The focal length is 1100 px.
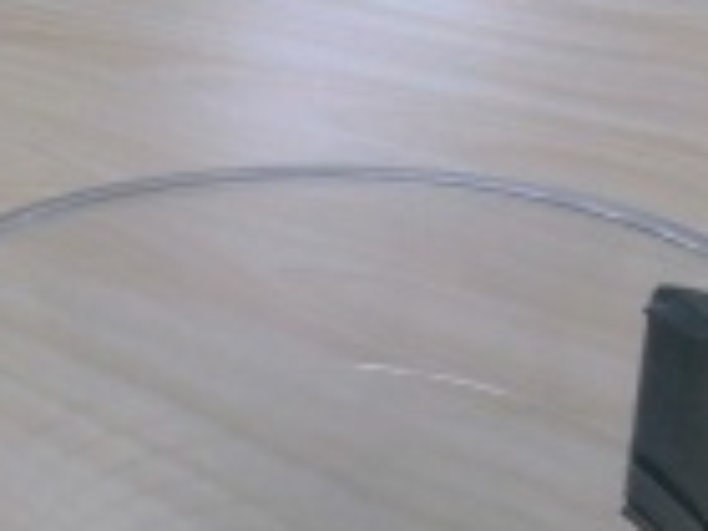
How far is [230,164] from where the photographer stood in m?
0.33

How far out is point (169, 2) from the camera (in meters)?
0.40

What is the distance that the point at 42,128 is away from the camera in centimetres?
34.6

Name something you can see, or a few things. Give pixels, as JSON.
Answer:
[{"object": "empty clear cup", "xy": [356, 523]}]

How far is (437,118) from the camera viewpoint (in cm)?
34.6

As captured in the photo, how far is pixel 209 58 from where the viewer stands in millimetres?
374

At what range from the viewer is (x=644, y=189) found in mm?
317

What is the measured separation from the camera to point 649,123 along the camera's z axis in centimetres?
34.0
